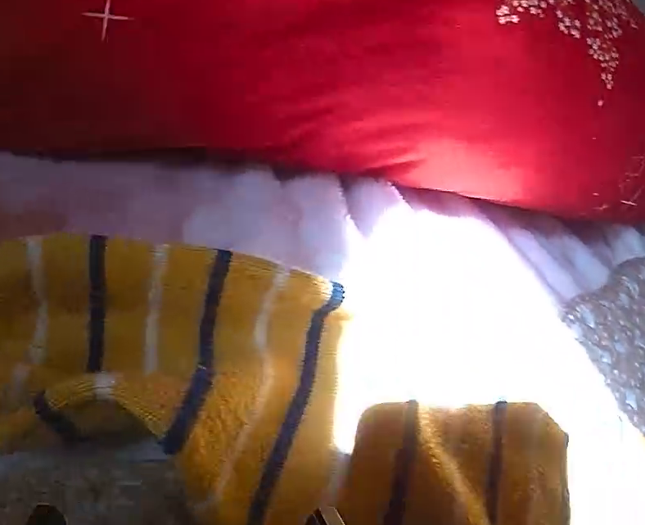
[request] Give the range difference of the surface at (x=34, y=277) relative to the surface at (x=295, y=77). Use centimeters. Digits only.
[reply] -5.7
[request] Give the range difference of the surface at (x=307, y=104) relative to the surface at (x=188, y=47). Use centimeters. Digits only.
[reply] 2.9
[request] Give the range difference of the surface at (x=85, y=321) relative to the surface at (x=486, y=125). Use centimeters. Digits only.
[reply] -8.2
